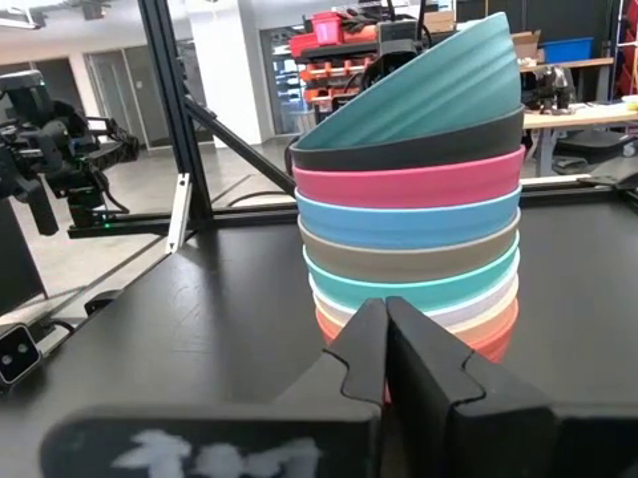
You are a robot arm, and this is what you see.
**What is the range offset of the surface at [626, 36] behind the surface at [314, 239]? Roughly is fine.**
10 feet

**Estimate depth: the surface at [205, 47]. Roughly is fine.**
17 feet

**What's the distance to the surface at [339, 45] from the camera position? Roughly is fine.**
7 feet

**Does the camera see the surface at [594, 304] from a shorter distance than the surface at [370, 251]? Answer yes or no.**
no

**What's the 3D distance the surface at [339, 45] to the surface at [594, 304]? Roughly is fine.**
6 feet

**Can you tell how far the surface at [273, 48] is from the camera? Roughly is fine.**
17 feet

